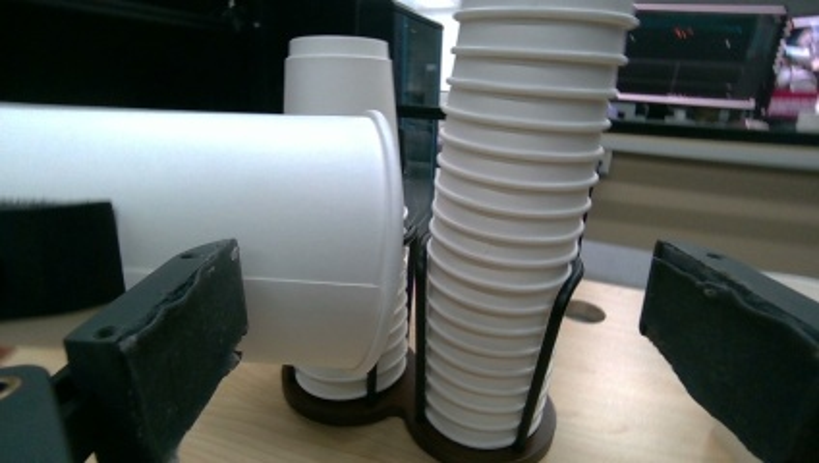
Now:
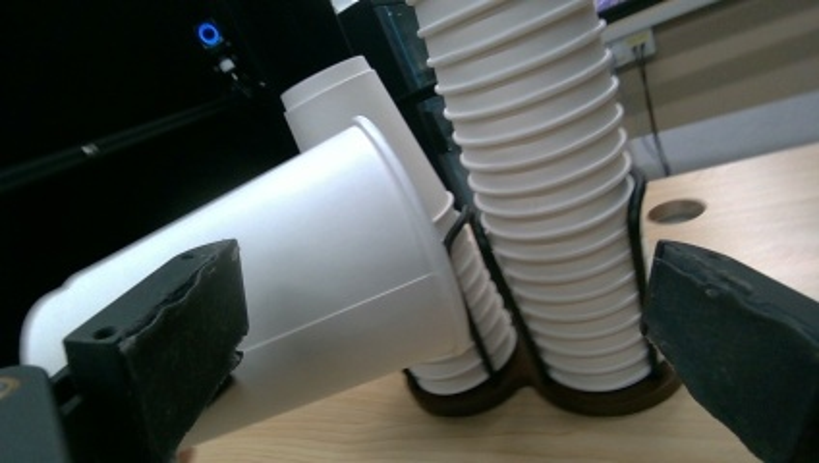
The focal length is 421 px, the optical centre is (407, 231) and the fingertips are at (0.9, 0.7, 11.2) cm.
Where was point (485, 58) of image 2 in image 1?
[504, 100]
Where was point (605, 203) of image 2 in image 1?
[543, 277]
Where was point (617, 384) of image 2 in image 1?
[481, 444]
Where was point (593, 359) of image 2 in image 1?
[471, 413]
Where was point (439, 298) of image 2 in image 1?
[373, 310]
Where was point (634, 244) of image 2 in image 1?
[552, 323]
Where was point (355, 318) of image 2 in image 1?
[281, 293]
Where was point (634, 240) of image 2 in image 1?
[554, 319]
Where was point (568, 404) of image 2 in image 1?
[431, 447]
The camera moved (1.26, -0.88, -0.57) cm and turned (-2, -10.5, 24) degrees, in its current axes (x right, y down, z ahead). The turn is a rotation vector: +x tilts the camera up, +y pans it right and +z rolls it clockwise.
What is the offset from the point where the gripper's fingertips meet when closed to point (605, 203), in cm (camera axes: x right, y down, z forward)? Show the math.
Same point in image 1: (543, 277)
Lens distortion: small
Without the rotation = (543, 277) rotated by (2, 10.5, -24) degrees = (637, 185)
Disparity in x = 637 − 605 = 32 px
Pixels from centre = 637 − 407 = 230 px
Depth = (focal length × move right − pixels from centre × move ahead) ÷ disparity = (421 × 1.26 − 230 × (-0.57)) ÷ 32 = (530.46 − (-131.1)) ÷ 32 = 661.56 ÷ 32 = 20.7 cm
Right of the camera = (x − centre x) × depth ÷ focal length = (605 − 407) × 20.7 ÷ 421 = 9.7 cm
Down from the camera = (y − centre y) × depth ÷ focal length = (203 − 231) × 20.7 ÷ 421 = -1.4 cm
Offset = (right, down, depth) − fingertips = (9.7, -1.4, 20.7) − (0.9, 0.7, 11.2) = (8.8, -2.1, 9.5) cm
Is that point where the fingertips would close? no
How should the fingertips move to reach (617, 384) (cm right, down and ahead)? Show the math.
Same point in image 1: (481, 444)
Lens distortion: small
Without the rotation = (481, 444) rotated by (2, 10.5, -24) degrees = (644, 373)
Disparity in x = 644 − 617 = 27 px
Pixels from centre = 644 − 407 = 237 px
Depth = (focal length × move right − pixels from centre × move ahead) ÷ disparity = (421 × 1.26 − 237 × (-0.57)) ÷ 27 = (530.46 − (-135.09)) ÷ 27 = 665.55 ÷ 27 = 24.6 cm
Right of the camera ≈ 12.3 cm
Down from the camera ≈ 9.1 cm
Offset = (right, down, depth) − fingertips = (12.3, 9.1, 24.6) − (0.9, 0.7, 11.2) = (11.4, 8.4, 13.4) cm
Is that point where the fingertips would close? no
